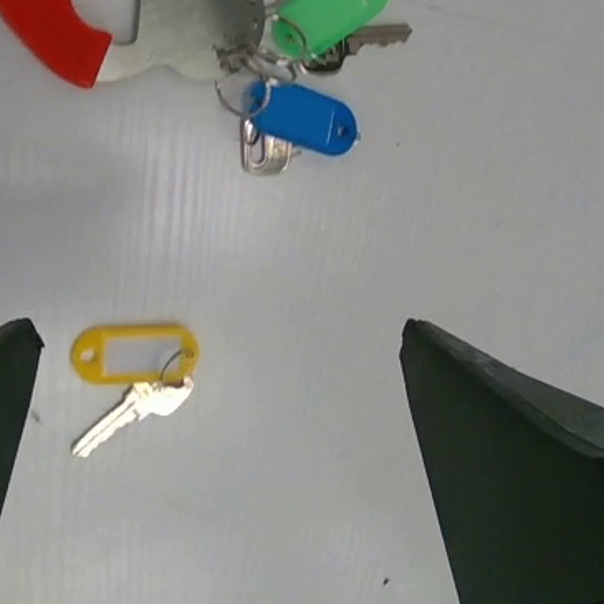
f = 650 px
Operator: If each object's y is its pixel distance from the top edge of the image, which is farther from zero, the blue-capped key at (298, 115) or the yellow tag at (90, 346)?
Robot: the yellow tag
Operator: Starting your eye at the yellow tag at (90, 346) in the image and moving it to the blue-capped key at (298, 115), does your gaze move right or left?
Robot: right
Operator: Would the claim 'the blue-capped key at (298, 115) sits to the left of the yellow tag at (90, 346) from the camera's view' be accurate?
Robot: no
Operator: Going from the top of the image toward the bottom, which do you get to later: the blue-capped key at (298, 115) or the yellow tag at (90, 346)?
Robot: the yellow tag
